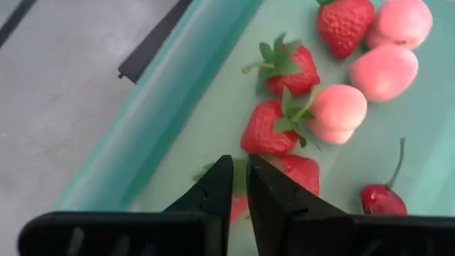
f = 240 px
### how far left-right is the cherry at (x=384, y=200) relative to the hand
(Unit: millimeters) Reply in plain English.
81 mm to the right, roughly.

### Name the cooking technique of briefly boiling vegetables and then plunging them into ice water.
Blanching

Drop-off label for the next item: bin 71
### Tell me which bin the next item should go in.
The next item should go in bin 71.

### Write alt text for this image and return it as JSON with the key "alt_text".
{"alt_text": "A black gripper reaches over a pale green container holding red and pink fruit."}

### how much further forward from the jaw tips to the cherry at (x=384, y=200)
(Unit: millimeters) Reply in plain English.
13 mm or so.

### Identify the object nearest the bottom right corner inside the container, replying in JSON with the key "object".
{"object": "cherry"}

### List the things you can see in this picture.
Strawberries, pink peach-like fruits, a cherry, a pale green container, black gripper fingers

